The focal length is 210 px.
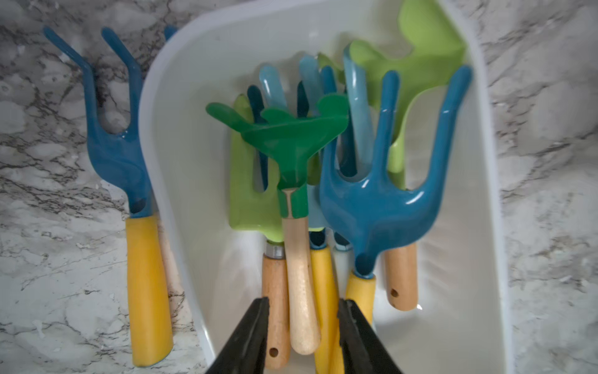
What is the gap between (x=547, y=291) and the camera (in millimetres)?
201

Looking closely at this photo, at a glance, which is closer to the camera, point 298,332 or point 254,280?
point 298,332

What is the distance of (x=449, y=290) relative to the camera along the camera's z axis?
0.153 metres

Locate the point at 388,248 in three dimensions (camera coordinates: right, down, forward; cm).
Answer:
(5.1, 3.2, 12.3)

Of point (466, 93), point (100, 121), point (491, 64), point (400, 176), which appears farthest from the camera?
point (491, 64)

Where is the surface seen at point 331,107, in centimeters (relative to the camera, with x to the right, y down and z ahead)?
(1.7, -4.2, 11.5)

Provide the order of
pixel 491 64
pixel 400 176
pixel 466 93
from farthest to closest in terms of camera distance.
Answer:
pixel 491 64
pixel 400 176
pixel 466 93

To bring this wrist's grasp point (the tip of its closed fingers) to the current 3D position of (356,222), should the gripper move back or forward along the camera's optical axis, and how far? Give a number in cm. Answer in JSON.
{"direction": "forward", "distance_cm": 2.9}

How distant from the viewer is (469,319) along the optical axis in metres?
0.139

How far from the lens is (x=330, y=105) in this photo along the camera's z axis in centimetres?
11.5

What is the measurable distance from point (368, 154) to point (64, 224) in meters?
0.226

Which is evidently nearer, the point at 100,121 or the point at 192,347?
the point at 100,121

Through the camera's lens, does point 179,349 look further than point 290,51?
Yes

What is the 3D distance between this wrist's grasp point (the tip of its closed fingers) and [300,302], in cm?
4.2

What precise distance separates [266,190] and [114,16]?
0.513 ft

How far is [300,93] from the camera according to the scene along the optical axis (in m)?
0.135

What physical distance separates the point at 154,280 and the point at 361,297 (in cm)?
14.4

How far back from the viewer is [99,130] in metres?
0.148

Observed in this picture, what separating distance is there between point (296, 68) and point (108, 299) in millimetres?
218

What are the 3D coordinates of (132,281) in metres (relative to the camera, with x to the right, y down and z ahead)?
(-0.120, 0.061, 0.149)

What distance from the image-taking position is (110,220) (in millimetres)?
161

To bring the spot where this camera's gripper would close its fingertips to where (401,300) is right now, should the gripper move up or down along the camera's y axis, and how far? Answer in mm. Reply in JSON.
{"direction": "down", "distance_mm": 29}

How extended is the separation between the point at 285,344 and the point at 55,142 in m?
0.214

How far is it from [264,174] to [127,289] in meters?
0.127

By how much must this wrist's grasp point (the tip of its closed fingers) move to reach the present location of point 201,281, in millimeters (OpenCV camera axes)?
(-52, -6, 14)

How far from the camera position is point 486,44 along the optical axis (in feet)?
0.561

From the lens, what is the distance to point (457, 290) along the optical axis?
14.6 cm
